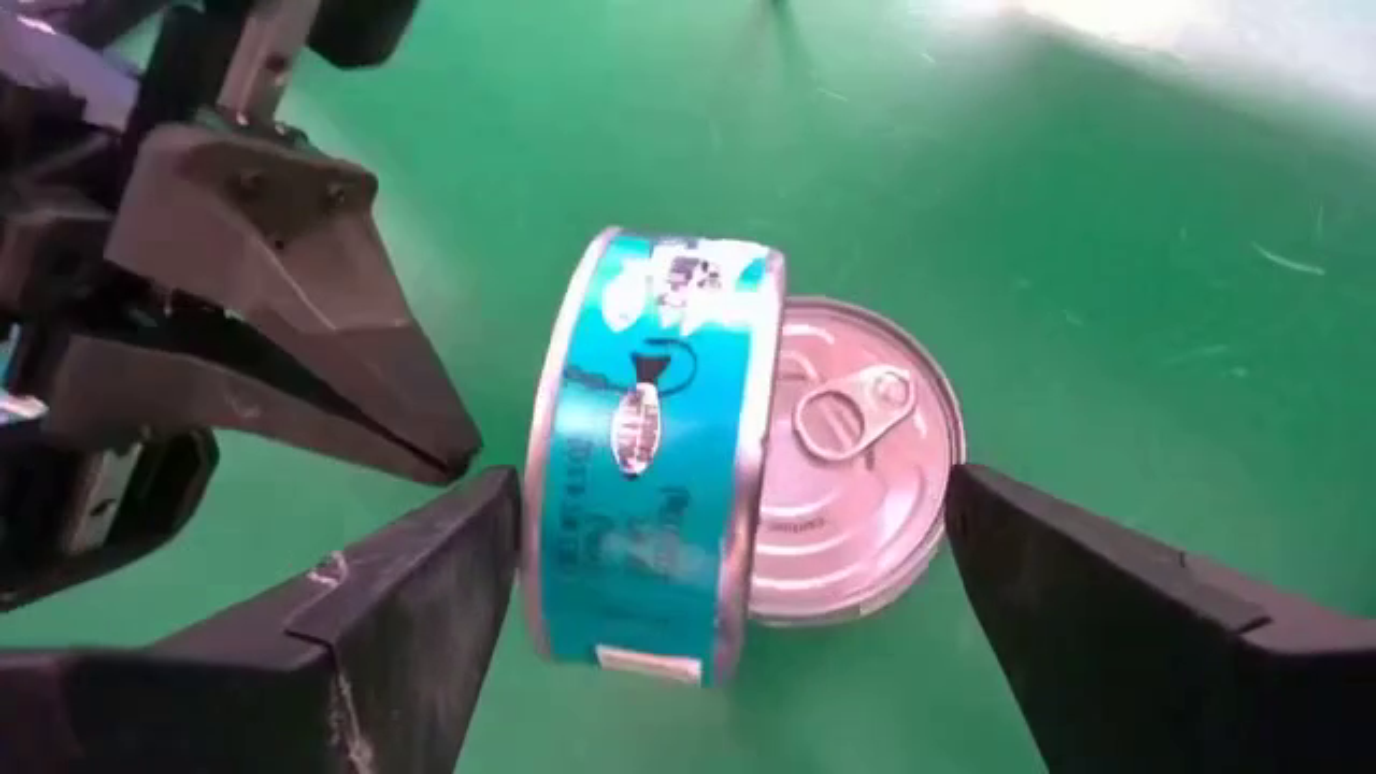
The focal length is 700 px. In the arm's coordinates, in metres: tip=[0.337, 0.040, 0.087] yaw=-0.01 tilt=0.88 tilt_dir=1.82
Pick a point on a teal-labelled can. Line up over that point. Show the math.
Teal-labelled can: at (656, 379)
Going straight down, the gripper lands at: (751, 501)
Error right in the picture ≈ -0.010 m
Error up in the picture ≈ 0.014 m
Picture right, in the arm's axes = (cos(yaw), sin(yaw)) = (cos(-0.01), sin(-0.01)) = (1.000, -0.010)
Picture up, in the arm's axes = (-sin(yaw), cos(yaw)) = (0.010, 1.000)
Move = error right · picture right + error up · picture up = -0.010 · (1.000, -0.010) + 0.014 · (0.010, 1.000) = (-0.010, 0.014) m
New position = tip + move = (0.337, 0.040) + (-0.010, 0.014) = (0.327, 0.054) m
Distance to move = √((-0.010)² + 0.014²) = 0.017 m
Lined up already (within 0.02 m)? 0.017 < 0.02, so yes
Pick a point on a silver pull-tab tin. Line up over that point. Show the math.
Silver pull-tab tin: at (876, 390)
Going straight down, the gripper lands at: (751, 501)
Error right in the picture ≈ 0.021 m
Error up in the picture ≈ 0.049 m
Picture right, in the arm's axes = (cos(yaw), sin(yaw)) = (cos(-0.01), sin(-0.01)) = (1.000, -0.010)
Picture up, in the arm's axes = (-sin(yaw), cos(yaw)) = (0.010, 1.000)
Move = error right · picture right + error up · picture up = 0.021 · (1.000, -0.010) + 0.049 · (0.010, 1.000) = (0.021, 0.049) m
New position = tip + move = (0.337, 0.040) + (0.021, 0.049) = (0.358, 0.089) m
Distance to move = √(0.021² + 0.049²) = 0.053 m
Lined up already (within 0.02 m)? 0.053 ≥ 0.02, so no
